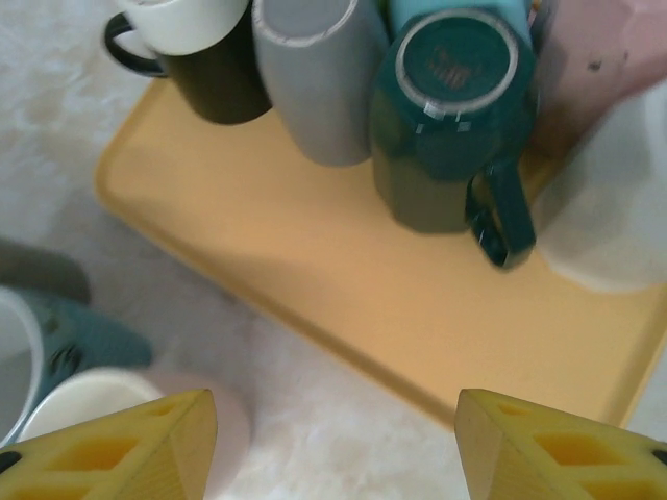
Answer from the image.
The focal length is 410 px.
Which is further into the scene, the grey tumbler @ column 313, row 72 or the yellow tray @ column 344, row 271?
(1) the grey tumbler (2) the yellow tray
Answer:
2
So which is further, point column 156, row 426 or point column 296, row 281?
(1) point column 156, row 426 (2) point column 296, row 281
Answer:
2
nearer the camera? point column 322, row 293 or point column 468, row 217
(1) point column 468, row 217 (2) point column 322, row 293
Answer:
1
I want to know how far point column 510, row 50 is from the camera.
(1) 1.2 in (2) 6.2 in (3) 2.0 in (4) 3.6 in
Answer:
2
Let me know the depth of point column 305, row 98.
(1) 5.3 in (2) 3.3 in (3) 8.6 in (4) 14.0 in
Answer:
3
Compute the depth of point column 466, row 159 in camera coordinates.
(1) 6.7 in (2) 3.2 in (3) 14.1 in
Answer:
1
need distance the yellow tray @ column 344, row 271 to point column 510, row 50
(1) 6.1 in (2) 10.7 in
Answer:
1
